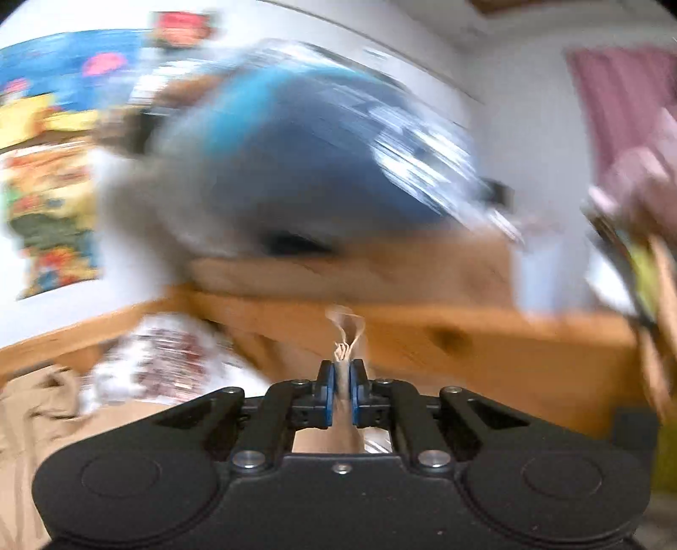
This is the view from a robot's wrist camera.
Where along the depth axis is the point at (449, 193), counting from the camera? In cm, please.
21.8 cm.

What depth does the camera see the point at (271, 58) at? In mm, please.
367 mm.

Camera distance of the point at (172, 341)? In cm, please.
50.0 cm.

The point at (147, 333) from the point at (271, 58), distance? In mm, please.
523 mm.

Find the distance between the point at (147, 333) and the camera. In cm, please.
51.4 cm.

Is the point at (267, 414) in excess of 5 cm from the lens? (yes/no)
Yes.

